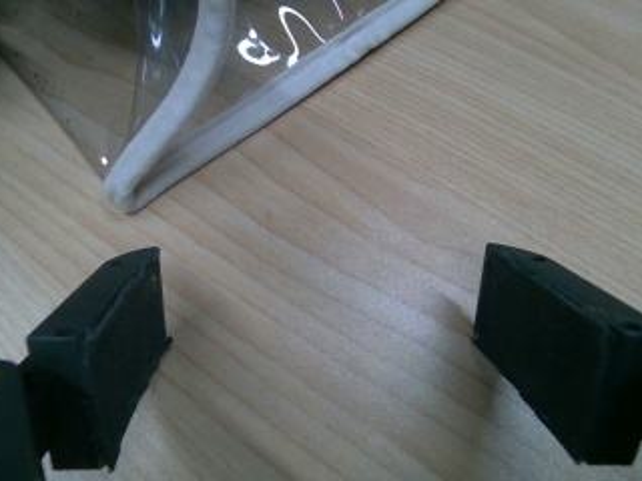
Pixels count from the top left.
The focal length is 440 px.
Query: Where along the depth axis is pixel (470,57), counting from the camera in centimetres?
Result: 15.9 cm
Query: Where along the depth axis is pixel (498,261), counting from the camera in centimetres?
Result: 9.1 cm
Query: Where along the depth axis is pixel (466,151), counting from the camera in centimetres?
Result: 13.9 cm
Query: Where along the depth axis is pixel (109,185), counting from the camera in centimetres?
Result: 11.8 cm
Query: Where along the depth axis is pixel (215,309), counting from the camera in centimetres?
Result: 10.8 cm
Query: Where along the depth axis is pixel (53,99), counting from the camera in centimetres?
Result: 13.8 cm
